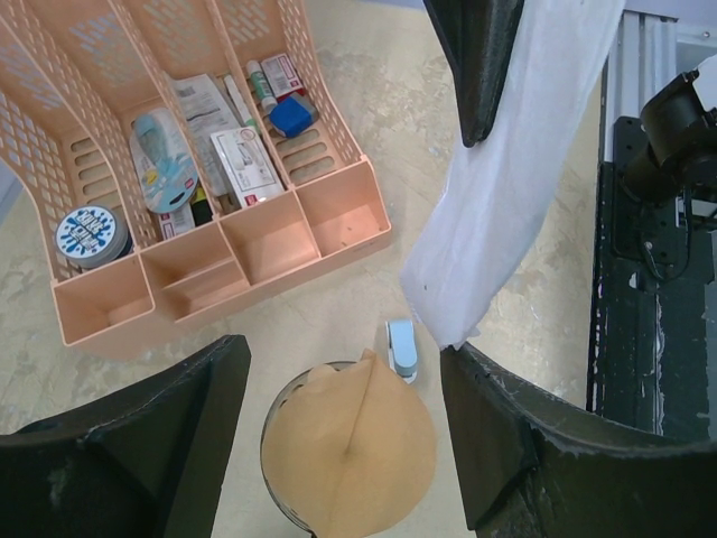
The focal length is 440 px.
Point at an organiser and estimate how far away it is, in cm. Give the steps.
Position in the image: (85, 64)
Opposite edges: (29, 192), (326, 89)
Span in the image = sqrt((326 - 29)^2 + (192 - 89)^2) = 314 px
Physical span ≈ 32.8 cm
Depth = focal length * physical span / span in the image = 440 * 32.8 / 314 = 46.0 cm
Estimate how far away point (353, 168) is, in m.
0.446
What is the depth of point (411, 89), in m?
0.594
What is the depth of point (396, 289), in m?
0.491
